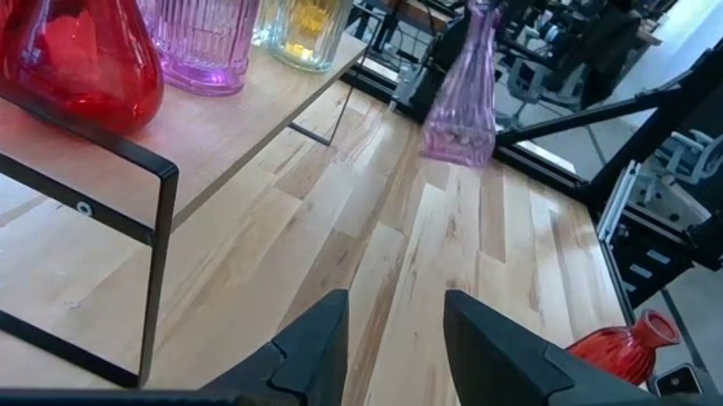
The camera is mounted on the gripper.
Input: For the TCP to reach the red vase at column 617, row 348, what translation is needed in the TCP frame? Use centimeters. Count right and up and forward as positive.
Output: [+23.0, -17.9, +23.9]
